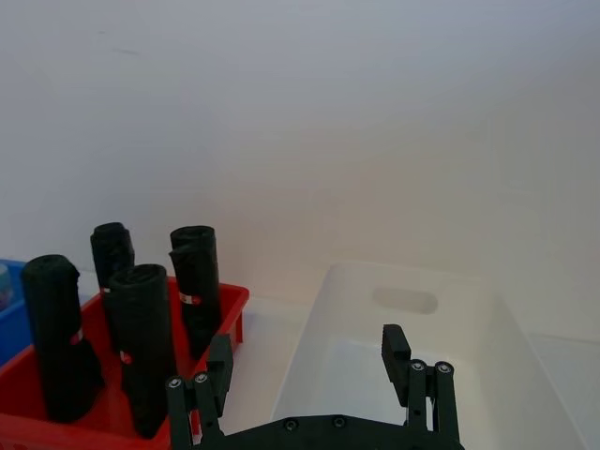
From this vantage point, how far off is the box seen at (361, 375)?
429 mm
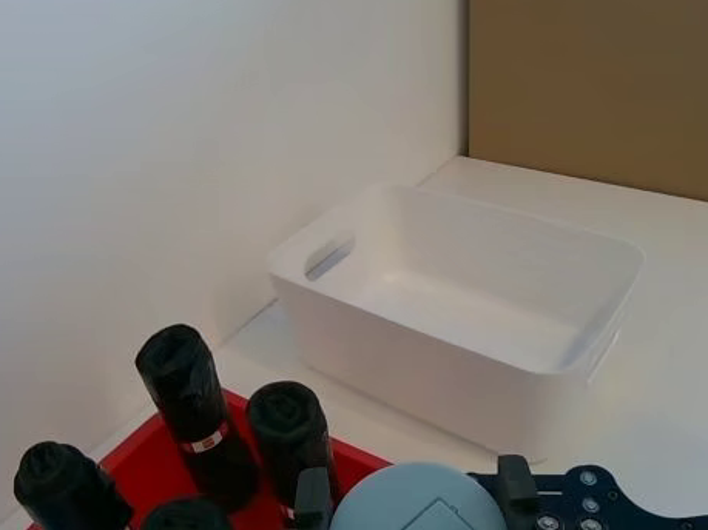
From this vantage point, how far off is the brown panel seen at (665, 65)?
736 mm
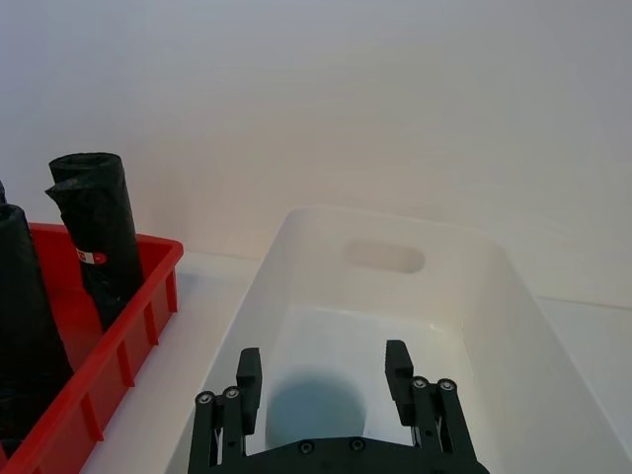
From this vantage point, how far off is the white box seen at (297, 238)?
367 mm
